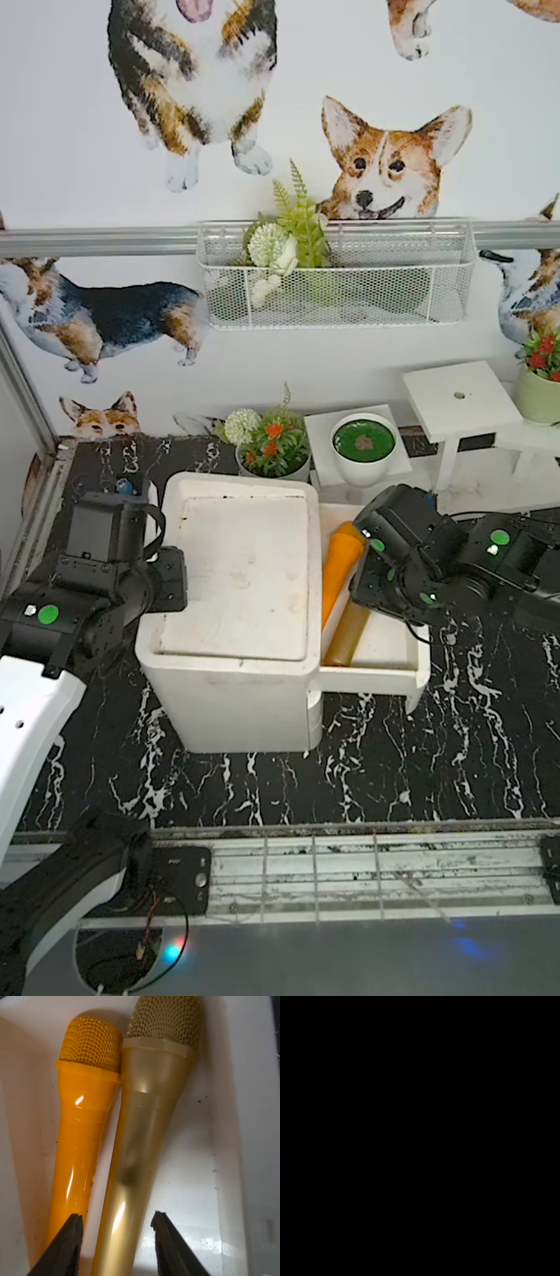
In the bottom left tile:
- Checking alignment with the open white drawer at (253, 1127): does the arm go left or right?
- I'm going with right.
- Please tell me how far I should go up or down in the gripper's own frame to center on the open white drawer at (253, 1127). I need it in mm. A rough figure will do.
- Target offset 58 mm up.
